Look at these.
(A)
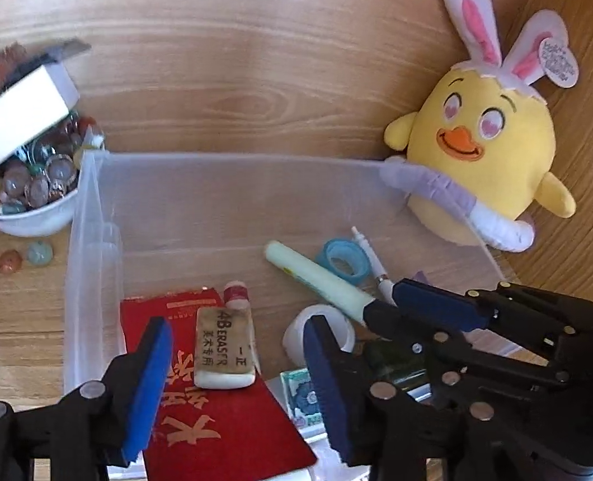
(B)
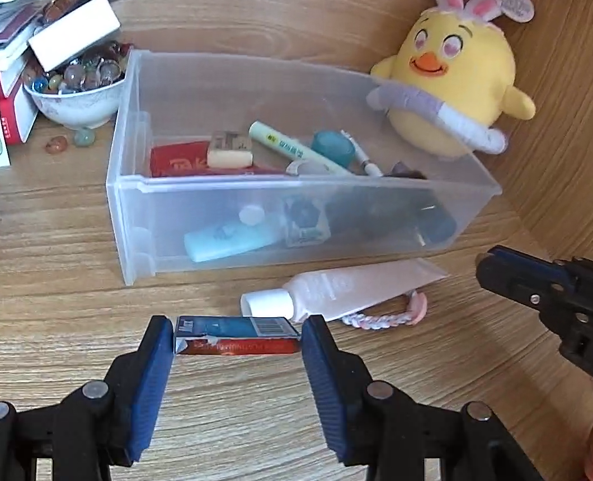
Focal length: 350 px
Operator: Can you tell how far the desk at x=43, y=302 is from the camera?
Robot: ~6.0 inches
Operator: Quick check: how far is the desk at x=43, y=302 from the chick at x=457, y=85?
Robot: ~15.2 inches
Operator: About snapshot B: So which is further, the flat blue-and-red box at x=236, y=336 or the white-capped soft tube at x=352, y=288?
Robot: The white-capped soft tube
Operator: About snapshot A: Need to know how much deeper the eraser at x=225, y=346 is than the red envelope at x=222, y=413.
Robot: ~1.0 inches
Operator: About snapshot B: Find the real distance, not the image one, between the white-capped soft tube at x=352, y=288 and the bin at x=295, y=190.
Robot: ~3.0 inches
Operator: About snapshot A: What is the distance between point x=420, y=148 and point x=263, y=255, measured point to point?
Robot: ~7.3 inches
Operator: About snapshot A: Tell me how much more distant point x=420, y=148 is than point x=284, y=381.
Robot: ~5.6 inches
